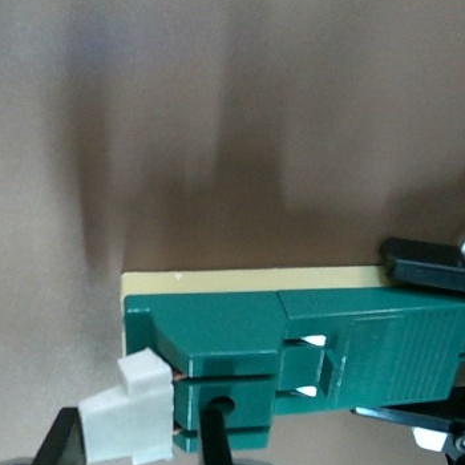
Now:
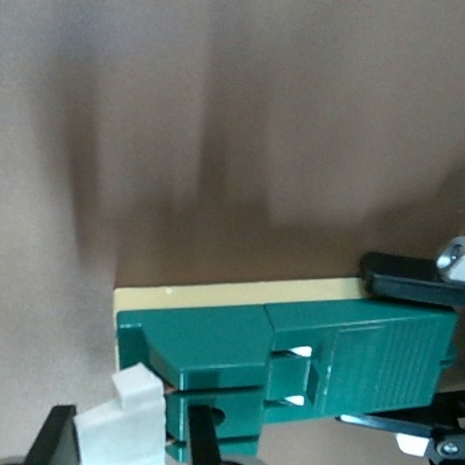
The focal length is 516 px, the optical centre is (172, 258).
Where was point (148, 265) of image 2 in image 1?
[157, 249]
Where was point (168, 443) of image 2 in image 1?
[175, 432]
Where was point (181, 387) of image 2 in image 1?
[190, 374]
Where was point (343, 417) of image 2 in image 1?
[358, 410]
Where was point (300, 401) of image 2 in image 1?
[313, 392]
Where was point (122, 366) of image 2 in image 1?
[129, 351]
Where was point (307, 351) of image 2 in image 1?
[321, 340]
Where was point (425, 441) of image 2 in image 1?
[443, 436]
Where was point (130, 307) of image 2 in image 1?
[139, 292]
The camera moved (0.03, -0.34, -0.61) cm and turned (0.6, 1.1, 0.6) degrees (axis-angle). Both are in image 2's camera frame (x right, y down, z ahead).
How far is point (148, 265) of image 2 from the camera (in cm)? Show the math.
Match in image 1: (157, 249)
Lens distortion: small
Corrected for the turn = (157, 249) rotated by (-0.6, -1.1, -0.6) degrees = (147, 255)
Shift in y = 255 − 265 = -10 px
Pixels from centre = 255 − 258 = -3 px
Depth = (focal length × move down − pixels from centre × move ahead) / shift = (516 × (-0.34) − (-3) × (-0.61)) / (-10) = (-175.44 − 1.83) / (-10) = -177.27 / (-10) = 17.7 cm
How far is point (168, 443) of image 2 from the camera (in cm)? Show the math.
Match in image 1: (175, 432)
Lens distortion: small
Corrected for the turn = (175, 432) rotated by (-0.6, -1.1, -0.6) degrees = (167, 438)
Shift in y = 438 − 443 = -5 px, too small to triangulate
Depth by eye ≈ 17.1 cm
